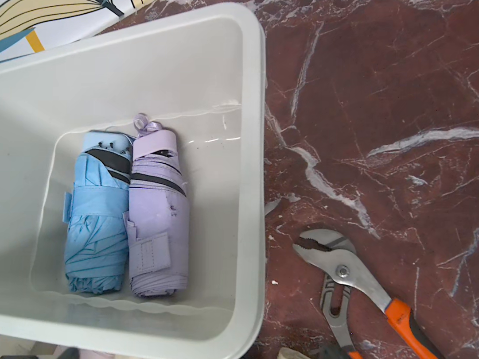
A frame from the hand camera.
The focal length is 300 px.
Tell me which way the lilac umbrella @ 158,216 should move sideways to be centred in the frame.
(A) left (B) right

(B) right

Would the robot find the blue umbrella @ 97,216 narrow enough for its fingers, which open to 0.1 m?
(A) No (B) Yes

(B) Yes

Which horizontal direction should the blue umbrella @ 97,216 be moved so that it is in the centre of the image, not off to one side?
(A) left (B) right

(B) right

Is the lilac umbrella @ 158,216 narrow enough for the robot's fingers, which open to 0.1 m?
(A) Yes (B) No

(A) Yes

